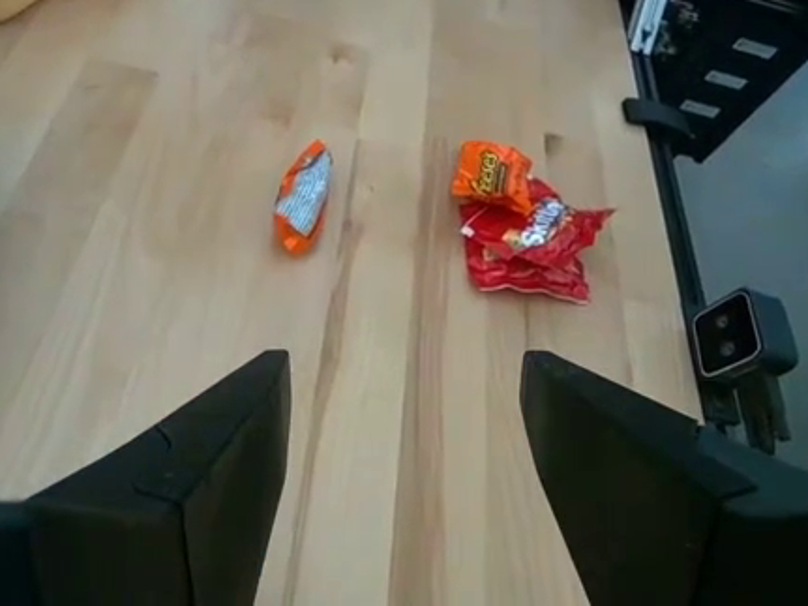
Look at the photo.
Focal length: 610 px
Are the gripper fingertips closer than 20 in to the orange packet at pixel (492, 166)?
yes

Work out how far left or right the red pack at pixel (495, 274) is from the claw.
2.8 in right

For this image, determine the depth of the red pack at pixel (495, 274).
14.9 in

